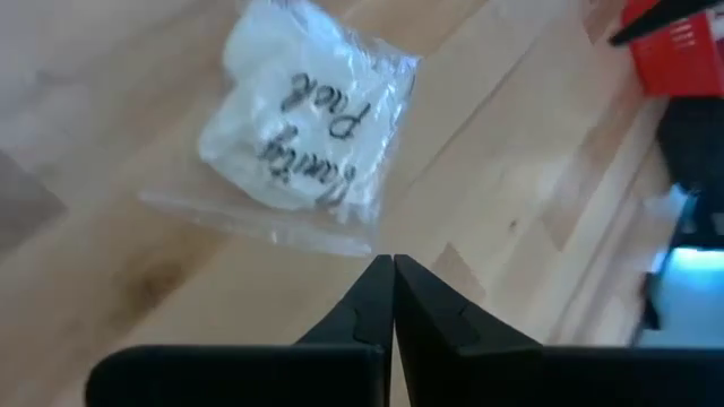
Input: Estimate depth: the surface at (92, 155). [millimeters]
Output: roughly 127 mm
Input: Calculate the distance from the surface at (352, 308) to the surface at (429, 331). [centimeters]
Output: roughly 1.5 cm
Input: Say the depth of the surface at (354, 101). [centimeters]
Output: roughly 15.2 cm
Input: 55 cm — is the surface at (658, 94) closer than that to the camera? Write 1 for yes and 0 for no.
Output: 1
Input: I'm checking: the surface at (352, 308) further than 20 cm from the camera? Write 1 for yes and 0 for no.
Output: 0
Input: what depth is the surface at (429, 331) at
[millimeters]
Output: roughly 69 mm
